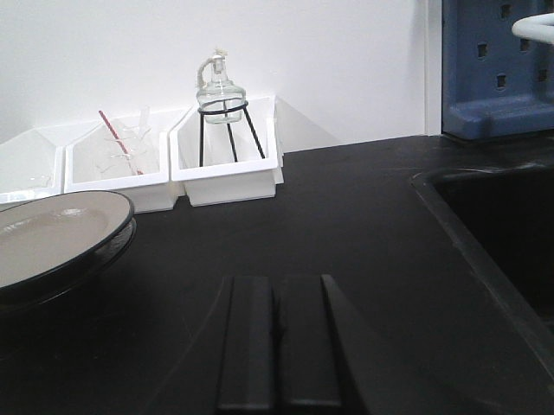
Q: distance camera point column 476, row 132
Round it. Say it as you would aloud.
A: Twenty-seven inches
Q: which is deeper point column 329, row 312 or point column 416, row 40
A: Point column 416, row 40
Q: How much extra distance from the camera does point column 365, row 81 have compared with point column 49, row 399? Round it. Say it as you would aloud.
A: Seventeen inches
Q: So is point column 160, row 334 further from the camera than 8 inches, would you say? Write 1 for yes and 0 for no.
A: 1
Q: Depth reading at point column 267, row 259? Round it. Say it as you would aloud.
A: Nineteen inches
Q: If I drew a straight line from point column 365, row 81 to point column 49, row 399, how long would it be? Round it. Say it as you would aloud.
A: Twenty-six inches
